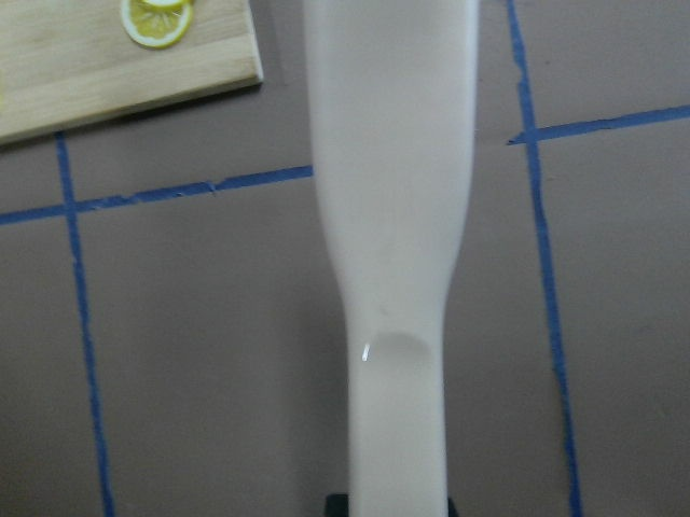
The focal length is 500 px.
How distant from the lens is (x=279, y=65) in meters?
0.423

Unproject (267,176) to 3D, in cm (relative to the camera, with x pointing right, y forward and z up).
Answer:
(-6.7, 42.4, 6.9)

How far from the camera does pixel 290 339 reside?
424 millimetres

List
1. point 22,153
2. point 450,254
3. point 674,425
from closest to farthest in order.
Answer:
point 450,254 < point 674,425 < point 22,153

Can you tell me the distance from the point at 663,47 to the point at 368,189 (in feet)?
1.294

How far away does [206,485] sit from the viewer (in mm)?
429

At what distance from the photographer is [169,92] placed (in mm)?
413

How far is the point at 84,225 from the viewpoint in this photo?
1.421ft

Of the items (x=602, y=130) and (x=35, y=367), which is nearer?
(x=602, y=130)

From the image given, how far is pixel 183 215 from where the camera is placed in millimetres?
429

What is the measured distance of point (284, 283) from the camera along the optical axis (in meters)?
0.424

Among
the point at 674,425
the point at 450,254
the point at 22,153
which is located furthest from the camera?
the point at 22,153

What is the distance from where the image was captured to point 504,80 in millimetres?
412

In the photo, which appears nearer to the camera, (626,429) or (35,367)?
(626,429)

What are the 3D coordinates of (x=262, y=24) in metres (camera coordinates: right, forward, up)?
(-0.071, 0.424, 0.198)

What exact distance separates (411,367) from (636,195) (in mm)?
349

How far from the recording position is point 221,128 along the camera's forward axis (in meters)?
0.426

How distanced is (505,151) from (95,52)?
35.3 centimetres

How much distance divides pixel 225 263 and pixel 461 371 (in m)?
0.219

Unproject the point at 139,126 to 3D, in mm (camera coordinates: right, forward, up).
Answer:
(-179, 430, 113)

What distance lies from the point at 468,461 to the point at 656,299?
8.02 inches

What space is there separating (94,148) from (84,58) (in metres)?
0.074
